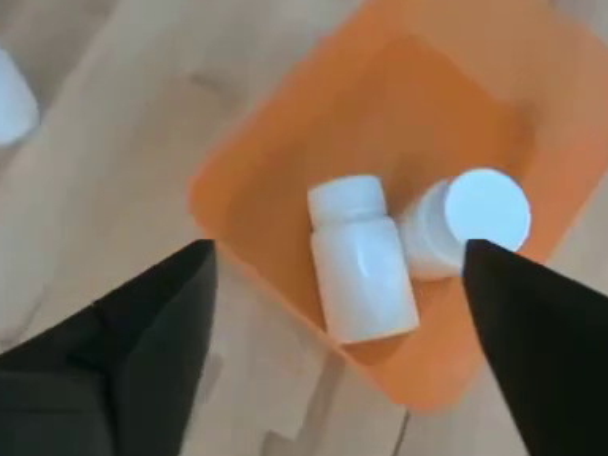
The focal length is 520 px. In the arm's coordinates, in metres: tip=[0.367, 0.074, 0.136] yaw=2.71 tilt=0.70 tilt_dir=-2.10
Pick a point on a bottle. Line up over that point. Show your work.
Bottle: pixel (368, 303)
Going straight down, the gripper lands at: (298, 321)
Gap right in the picture ~ 0.027 m
Gap up in the picture ~ 0.005 m
Picture right, in the arm's axes = (cos(yaw), sin(yaw)) = (cos(2.71), sin(2.71)) = (-0.908, 0.418)
Picture up, in the arm's axes = (-sin(yaw), cos(yaw)) = (-0.418, -0.908)
Move = gap right * picture right + gap up * picture up = 0.027 * (-0.908, 0.418) + 0.005 * (-0.418, -0.908) = (-0.027, 0.007) m
Target = tip + move = (0.367, 0.074) + (-0.027, 0.007) = (0.340, 0.081) m
Distance to move = sqrt((-0.027)**2 + 0.007**2) = 0.028 m
Lined up before moving (within 0.02 m)? 0.028 >= 0.02, so no
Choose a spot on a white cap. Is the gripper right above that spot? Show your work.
White cap: pixel (347, 198)
Going straight down, the gripper lands at: (298, 321)
Gap right in the picture ~ 0.019 m
Gap up in the picture ~ 0.050 m
Picture right, in the arm's axes = (cos(yaw), sin(yaw)) = (cos(2.71), sin(2.71)) = (-0.908, 0.418)
Picture up, in the arm's axes = (-sin(yaw), cos(yaw)) = (-0.418, -0.908)
Move = gap right * picture right + gap up * picture up = 0.019 * (-0.908, 0.418) + 0.050 * (-0.418, -0.908) = (-0.038, -0.037) m
Target = tip + move = (0.367, 0.074) + (-0.038, -0.037) = (0.329, 0.037) m
Distance to move = sqrt((-0.038)**2 + (-0.037)**2) = 0.053 m
Lined up (within 0.02 m)? 0.053 >= 0.02, so no
